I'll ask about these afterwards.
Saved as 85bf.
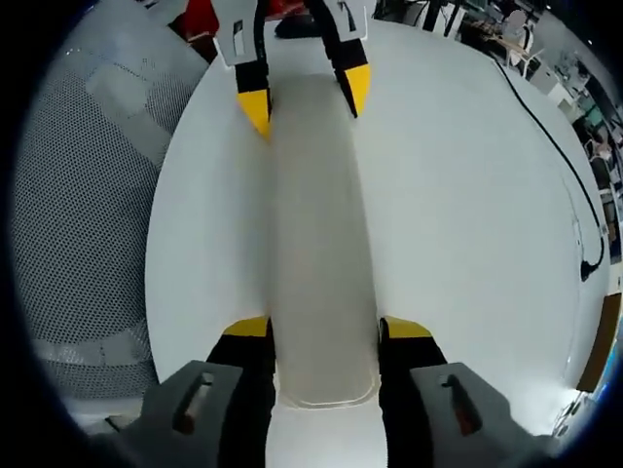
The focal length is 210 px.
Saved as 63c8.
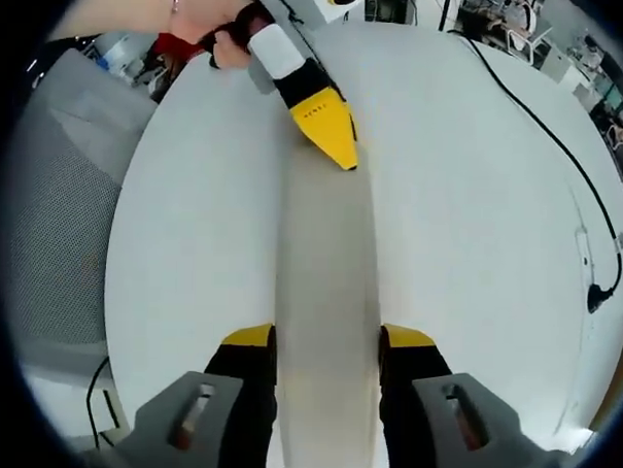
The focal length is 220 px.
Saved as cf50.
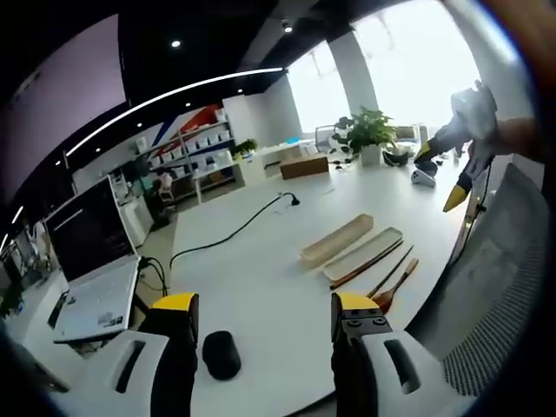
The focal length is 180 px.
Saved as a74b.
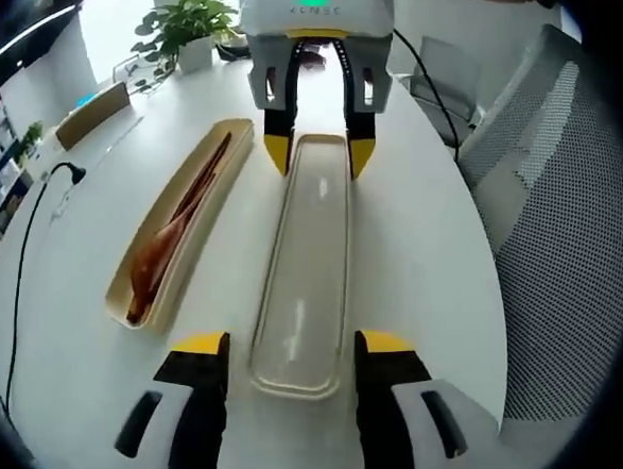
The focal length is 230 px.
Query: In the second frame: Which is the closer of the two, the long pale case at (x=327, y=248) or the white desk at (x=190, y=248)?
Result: long pale case
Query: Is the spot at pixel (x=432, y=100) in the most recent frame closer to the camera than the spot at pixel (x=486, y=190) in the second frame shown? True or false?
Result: false
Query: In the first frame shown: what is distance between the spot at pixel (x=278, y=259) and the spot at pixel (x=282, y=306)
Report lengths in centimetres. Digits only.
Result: 2.3
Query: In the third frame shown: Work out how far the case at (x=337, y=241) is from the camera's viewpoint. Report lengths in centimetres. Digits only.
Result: 45.9
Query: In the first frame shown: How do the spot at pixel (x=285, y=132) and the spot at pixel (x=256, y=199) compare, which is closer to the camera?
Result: spot at pixel (x=285, y=132)
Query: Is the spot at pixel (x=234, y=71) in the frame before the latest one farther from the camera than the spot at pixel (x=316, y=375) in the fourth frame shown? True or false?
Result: true
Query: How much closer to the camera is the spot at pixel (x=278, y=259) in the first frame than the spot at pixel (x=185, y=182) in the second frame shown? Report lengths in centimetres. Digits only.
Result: 8.6
